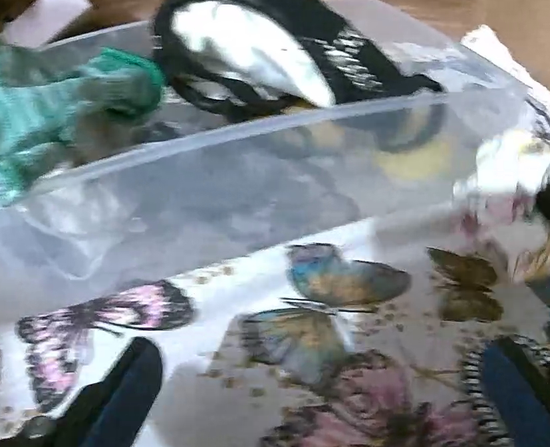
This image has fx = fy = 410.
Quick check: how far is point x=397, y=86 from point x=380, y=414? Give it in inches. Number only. 5.2
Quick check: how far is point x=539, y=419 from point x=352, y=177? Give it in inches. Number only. 4.9
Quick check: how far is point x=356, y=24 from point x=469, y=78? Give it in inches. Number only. 4.8
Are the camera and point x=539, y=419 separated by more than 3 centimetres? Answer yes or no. Yes
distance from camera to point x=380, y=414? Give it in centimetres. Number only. 13.1
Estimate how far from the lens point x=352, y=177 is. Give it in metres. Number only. 0.172
